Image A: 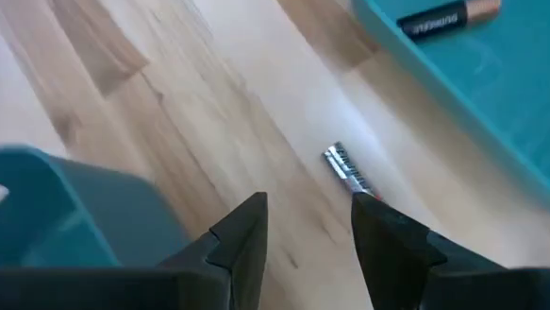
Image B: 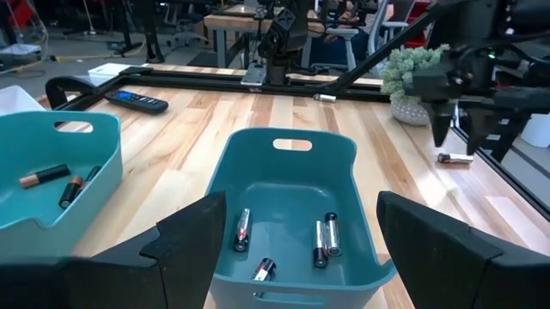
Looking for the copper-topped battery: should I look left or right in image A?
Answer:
right
